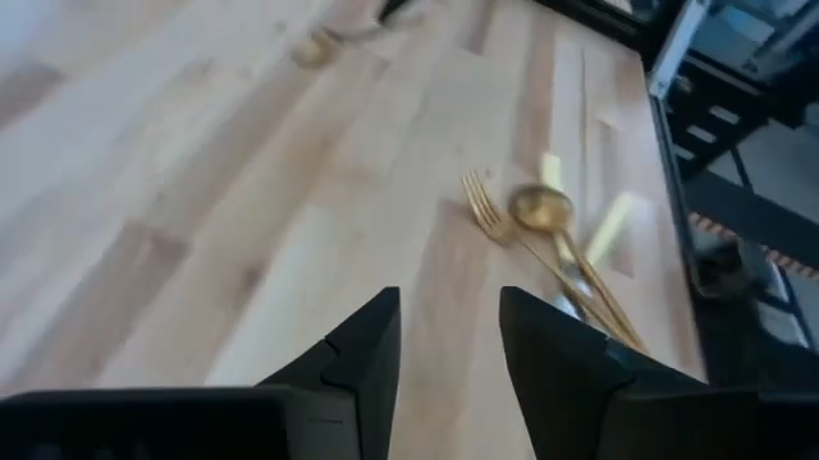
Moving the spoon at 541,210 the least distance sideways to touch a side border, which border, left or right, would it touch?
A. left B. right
B.

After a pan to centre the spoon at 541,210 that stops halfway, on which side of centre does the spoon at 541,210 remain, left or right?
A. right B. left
A.

